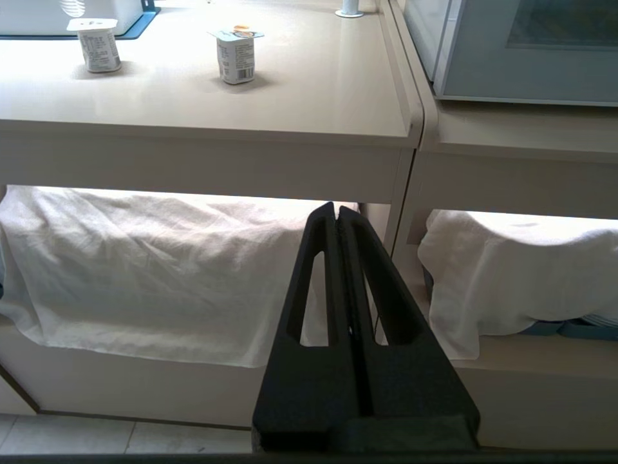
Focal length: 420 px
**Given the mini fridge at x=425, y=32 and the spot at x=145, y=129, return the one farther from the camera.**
My answer is the mini fridge at x=425, y=32.

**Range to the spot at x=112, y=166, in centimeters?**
53.3 cm.

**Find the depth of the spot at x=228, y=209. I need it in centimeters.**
83.8 cm, roughly.

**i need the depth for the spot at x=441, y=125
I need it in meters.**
0.507 m from the camera.

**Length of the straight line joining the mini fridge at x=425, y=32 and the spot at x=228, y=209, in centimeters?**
It's about 46.9 cm.

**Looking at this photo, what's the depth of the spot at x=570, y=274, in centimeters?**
Approximately 76.7 cm.

